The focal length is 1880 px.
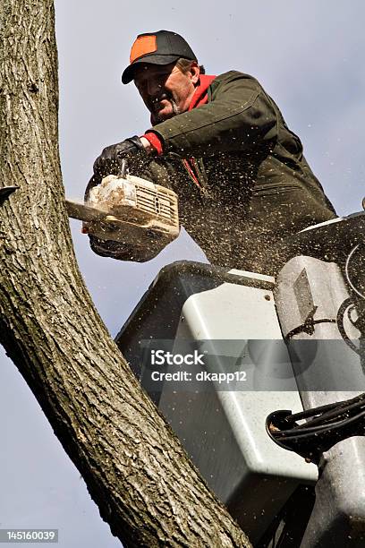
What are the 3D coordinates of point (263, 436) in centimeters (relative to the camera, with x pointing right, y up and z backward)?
(26, -53, -609)

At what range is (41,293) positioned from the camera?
4637mm

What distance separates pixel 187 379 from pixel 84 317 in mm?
1892

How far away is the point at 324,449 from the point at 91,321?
135 centimetres

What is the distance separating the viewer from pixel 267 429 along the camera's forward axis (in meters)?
5.86

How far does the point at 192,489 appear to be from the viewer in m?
4.58

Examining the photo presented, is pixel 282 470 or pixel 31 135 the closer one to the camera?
pixel 31 135

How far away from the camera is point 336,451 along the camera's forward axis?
18.9 ft

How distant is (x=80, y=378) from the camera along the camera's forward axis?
14.9 ft

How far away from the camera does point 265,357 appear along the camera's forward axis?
255 inches

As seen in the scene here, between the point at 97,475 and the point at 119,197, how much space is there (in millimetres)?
2700

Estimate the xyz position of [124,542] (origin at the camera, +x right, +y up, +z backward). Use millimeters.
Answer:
(-137, -638, -4484)

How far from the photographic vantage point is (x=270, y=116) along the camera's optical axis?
311 inches

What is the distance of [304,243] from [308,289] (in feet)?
2.03

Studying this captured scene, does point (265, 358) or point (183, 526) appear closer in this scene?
point (183, 526)

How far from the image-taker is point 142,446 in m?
4.53

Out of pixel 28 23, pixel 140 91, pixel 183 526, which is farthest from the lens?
pixel 140 91

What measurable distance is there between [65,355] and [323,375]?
1.80 metres

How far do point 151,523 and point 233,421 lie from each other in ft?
5.83

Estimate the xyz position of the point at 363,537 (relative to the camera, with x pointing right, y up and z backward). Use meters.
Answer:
(0.54, -0.78, -5.59)

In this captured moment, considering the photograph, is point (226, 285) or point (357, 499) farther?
point (226, 285)

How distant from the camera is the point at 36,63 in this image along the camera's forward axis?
5324mm

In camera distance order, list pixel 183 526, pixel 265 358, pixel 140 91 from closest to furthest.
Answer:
pixel 183 526, pixel 265 358, pixel 140 91
